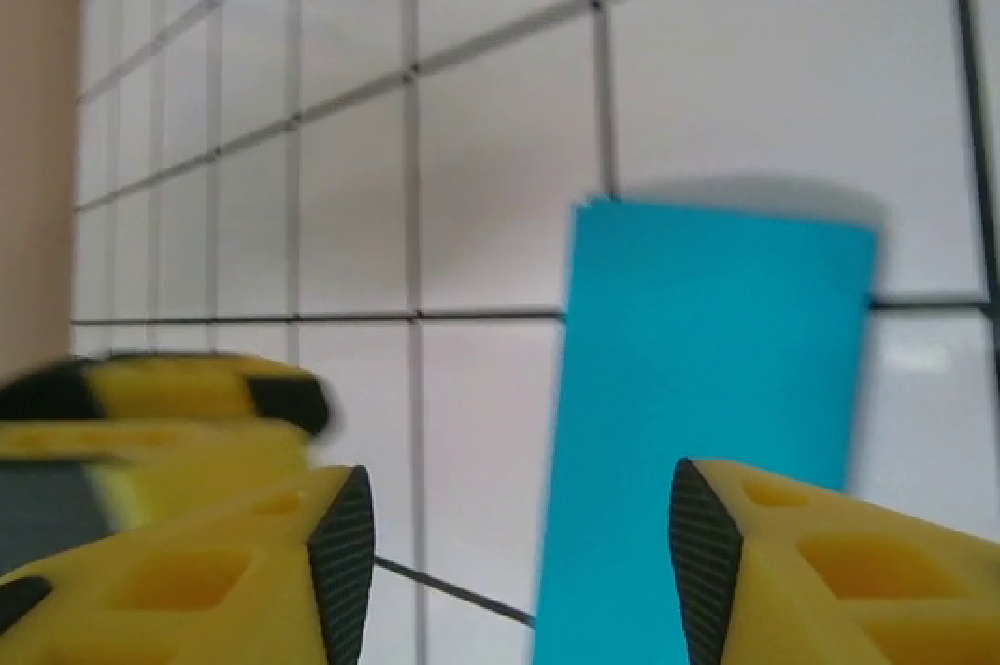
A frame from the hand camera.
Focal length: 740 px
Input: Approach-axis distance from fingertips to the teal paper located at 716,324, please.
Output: About 0.100 m
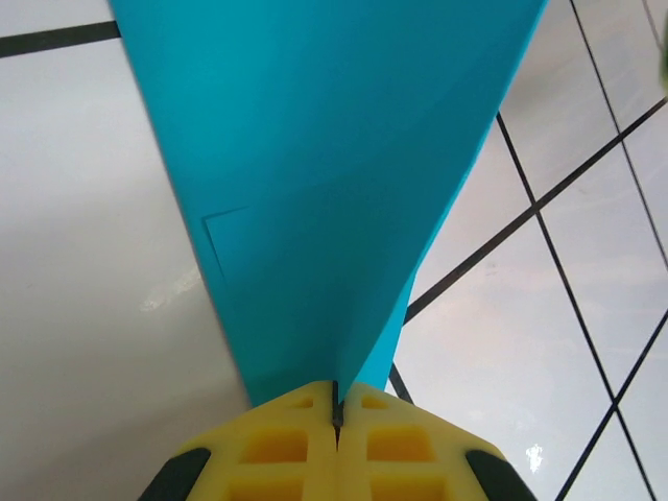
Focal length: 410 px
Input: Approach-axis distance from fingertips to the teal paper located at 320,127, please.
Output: About 0.058 m
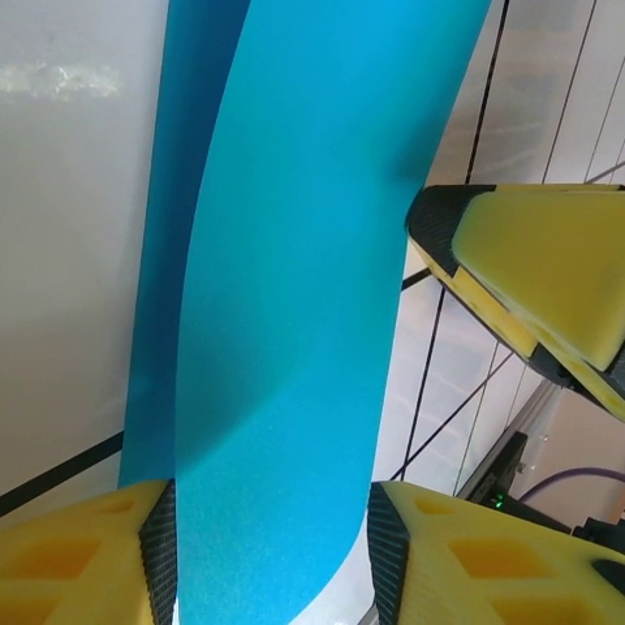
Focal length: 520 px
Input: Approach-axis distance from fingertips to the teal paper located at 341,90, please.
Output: About 0.045 m
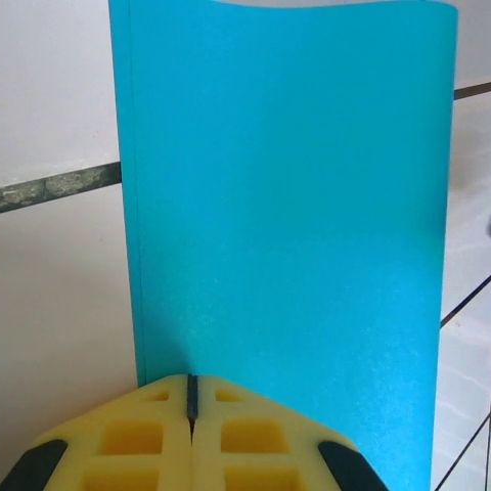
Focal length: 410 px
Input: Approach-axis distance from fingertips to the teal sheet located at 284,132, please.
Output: About 0.037 m
